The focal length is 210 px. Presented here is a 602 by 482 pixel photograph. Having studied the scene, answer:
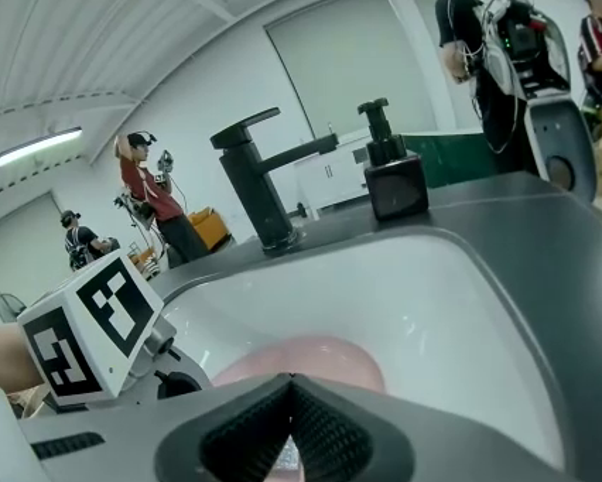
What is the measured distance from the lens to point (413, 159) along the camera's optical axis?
220 millimetres

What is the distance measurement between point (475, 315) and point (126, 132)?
180.88 inches

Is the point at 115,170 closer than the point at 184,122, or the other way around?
the point at 184,122

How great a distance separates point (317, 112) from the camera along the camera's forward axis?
8.454ft

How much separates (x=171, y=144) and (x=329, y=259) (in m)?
3.70

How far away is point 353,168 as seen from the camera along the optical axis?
2.27 metres

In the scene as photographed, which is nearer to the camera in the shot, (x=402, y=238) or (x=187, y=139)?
(x=402, y=238)

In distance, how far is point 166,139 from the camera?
290.3 cm

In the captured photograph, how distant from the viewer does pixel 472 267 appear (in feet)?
0.49

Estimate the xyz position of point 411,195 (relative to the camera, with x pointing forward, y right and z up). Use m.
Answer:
(0.236, 0.128, 0.055)

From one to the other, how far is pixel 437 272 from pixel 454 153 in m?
2.29

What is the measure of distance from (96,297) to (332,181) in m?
2.42

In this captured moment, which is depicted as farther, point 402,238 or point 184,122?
point 184,122

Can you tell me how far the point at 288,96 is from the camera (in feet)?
8.28

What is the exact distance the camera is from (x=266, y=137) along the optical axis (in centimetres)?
276.8

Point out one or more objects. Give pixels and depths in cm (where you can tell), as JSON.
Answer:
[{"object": "black faucet", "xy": [263, 178], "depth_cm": 28.2}, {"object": "plate", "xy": [332, 359]}, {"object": "black soap dispenser", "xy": [394, 177], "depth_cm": 23.2}]

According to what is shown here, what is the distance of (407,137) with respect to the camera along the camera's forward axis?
1.98 m

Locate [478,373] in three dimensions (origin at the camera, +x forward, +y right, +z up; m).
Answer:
(0.094, 0.111, -0.077)
